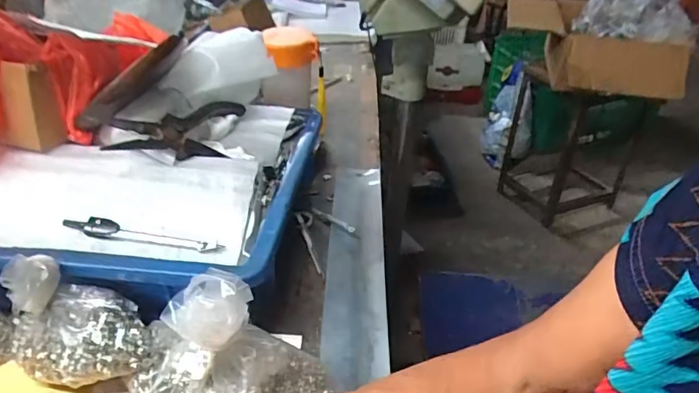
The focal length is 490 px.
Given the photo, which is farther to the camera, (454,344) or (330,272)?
(454,344)

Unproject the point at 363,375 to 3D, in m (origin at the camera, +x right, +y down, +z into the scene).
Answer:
(0.010, 0.129, 0.358)

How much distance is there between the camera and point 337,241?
0.477m

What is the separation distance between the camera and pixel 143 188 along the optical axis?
38.5cm

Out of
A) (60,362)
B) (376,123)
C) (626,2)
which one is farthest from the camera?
(626,2)

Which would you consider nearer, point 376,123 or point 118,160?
point 118,160

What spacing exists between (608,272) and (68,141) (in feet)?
1.407

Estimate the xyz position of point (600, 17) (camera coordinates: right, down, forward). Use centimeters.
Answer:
(74.0, -52.8, 145.6)

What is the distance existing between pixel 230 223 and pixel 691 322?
28.5 centimetres

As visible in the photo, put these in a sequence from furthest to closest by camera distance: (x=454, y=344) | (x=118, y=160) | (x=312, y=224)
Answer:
(x=454, y=344) > (x=312, y=224) > (x=118, y=160)

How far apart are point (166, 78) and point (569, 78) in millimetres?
1093

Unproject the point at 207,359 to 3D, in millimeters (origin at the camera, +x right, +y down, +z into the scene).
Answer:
(-89, 102, 310)

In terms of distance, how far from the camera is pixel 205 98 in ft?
1.520

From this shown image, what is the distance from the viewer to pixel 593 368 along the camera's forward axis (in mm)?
270

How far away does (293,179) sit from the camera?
443 mm

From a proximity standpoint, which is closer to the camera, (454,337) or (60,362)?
(60,362)

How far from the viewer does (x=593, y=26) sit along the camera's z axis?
1474 millimetres

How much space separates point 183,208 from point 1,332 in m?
0.162

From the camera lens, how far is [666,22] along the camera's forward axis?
1.228 m

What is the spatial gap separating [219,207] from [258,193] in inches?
1.69

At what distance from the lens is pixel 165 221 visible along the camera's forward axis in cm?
36.8

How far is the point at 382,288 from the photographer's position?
43.2 centimetres

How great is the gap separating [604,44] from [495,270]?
67.7cm
